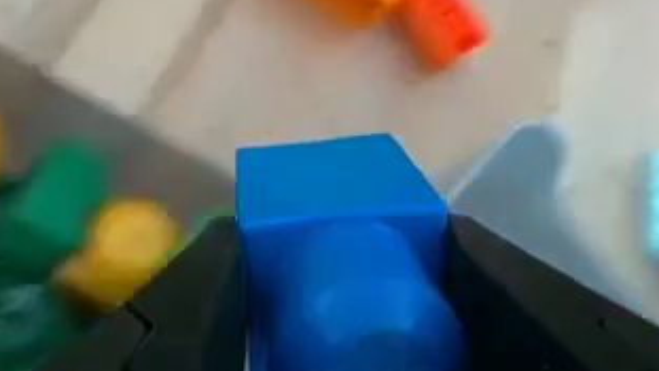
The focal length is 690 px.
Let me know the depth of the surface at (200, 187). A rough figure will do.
The estimated depth of the surface at (200, 187) from the camera is 0.21 m.
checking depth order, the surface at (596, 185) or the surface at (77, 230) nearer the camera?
Checking the surface at (596, 185) against the surface at (77, 230), the one with less depth is the surface at (77, 230).
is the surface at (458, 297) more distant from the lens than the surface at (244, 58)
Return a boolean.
false
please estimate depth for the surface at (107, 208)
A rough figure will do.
The photo places the surface at (107, 208) at a depth of 0.21 m.
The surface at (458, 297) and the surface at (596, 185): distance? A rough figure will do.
The actual distance between the surface at (458, 297) and the surface at (596, 185) is close to 0.34 m.
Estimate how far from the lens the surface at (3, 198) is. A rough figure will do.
The surface at (3, 198) appears at a camera distance of 0.21 m.
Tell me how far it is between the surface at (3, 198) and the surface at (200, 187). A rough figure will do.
The real-world distance between the surface at (3, 198) and the surface at (200, 187) is approximately 0.06 m.
